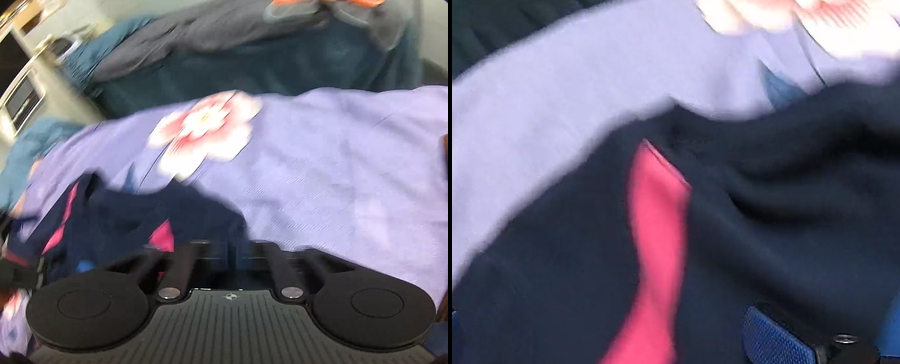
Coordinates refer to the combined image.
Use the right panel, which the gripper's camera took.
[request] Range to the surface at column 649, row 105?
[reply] It's about 24.7 centimetres away.
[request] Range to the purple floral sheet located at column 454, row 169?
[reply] It's about 23.1 centimetres away.
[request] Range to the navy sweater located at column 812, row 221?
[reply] It's about 18.9 centimetres away.
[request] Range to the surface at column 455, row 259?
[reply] It's about 20.1 centimetres away.
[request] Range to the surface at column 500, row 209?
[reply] It's about 21.6 centimetres away.
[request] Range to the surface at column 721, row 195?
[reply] It's about 19.1 centimetres away.
